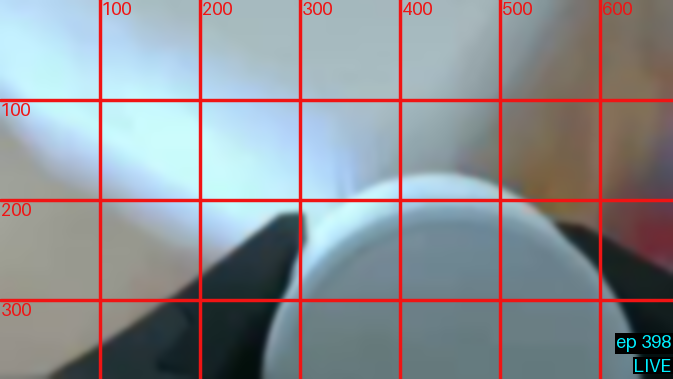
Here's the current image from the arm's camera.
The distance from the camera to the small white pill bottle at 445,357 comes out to 6.5 cm.
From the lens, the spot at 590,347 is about 6.7 cm away.
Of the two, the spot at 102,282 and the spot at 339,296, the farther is the spot at 102,282.
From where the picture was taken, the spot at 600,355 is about 6.7 cm away.
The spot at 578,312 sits 6.7 cm from the camera.
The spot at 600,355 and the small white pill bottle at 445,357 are 1.6 cm apart.
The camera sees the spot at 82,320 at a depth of 39.1 cm.
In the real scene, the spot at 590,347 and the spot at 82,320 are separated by 37.1 cm, point to point.
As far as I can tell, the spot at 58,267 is 40.6 cm from the camera.
